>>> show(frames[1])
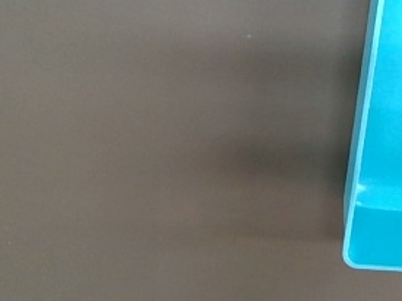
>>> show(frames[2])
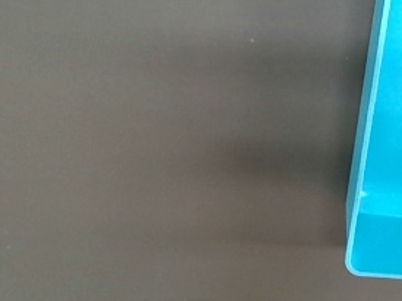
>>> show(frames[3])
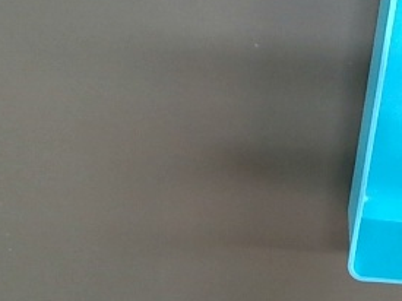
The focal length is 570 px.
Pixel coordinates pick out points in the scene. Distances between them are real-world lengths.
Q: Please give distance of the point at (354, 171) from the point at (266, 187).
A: 8.8 centimetres
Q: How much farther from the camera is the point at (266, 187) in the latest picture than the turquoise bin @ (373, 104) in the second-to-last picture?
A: 13.7 centimetres
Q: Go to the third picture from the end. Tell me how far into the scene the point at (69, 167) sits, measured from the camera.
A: 59.2 centimetres
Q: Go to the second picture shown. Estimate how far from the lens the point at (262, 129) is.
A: 54.2 centimetres
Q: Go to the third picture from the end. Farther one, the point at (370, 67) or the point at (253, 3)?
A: the point at (253, 3)
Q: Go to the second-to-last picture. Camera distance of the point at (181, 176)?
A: 57.0 centimetres
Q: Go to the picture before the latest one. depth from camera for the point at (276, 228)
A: 57.5 centimetres
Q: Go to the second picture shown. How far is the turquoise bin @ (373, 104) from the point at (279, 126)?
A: 12.8 centimetres
